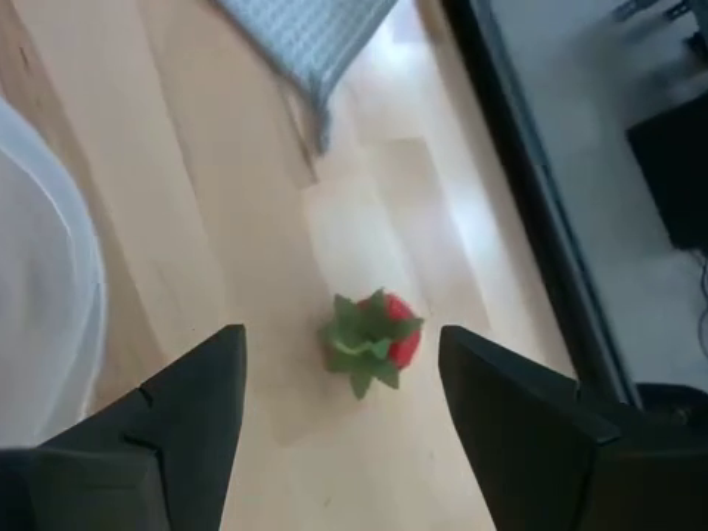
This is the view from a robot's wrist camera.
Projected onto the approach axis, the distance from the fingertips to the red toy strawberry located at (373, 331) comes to 0.07 m.
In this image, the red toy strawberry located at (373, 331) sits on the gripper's right.
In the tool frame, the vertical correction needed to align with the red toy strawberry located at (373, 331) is 0.04 m down.
